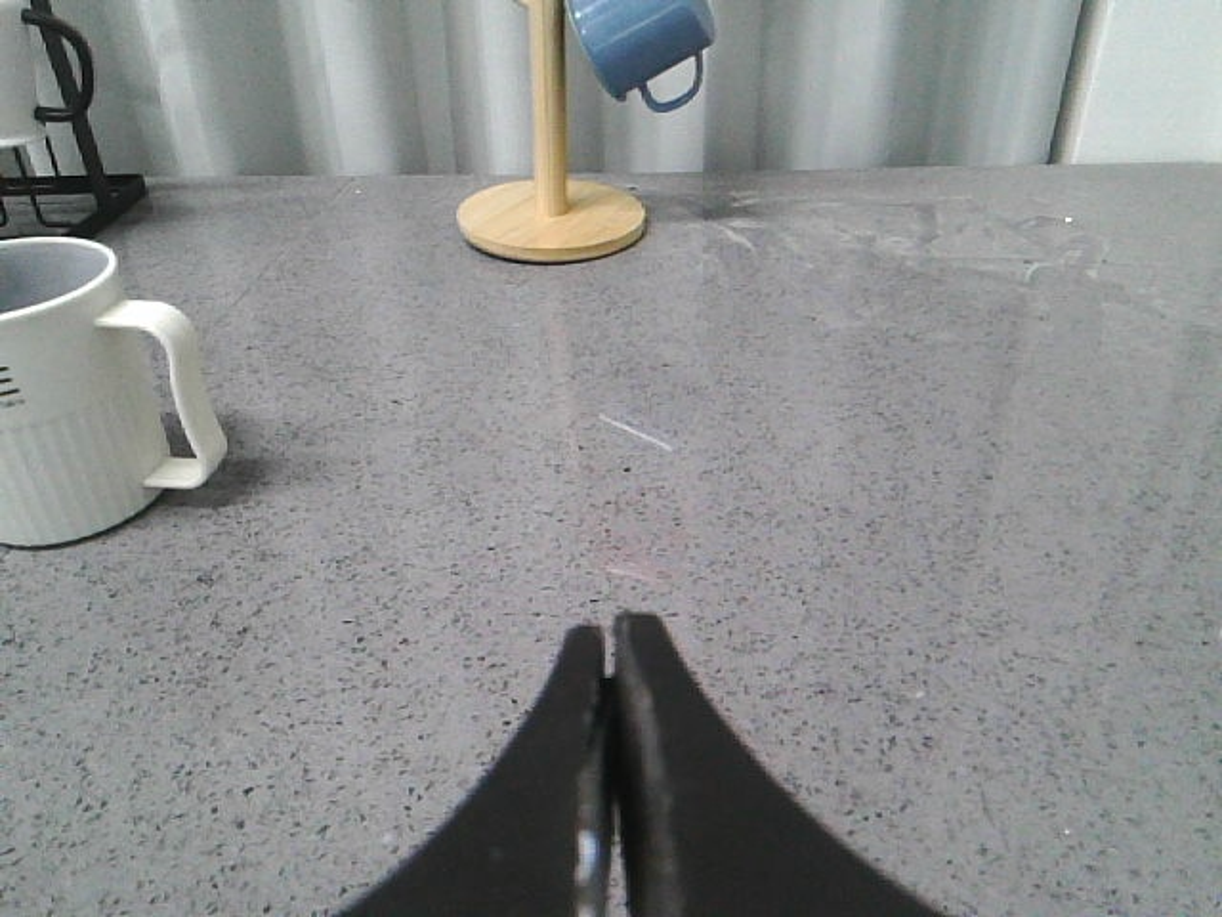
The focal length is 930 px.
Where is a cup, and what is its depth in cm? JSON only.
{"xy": [86, 459], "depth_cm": 33.9}
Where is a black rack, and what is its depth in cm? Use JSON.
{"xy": [62, 205], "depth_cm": 66.4}
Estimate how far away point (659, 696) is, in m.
0.092
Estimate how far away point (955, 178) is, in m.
0.701
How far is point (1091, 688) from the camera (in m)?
0.281
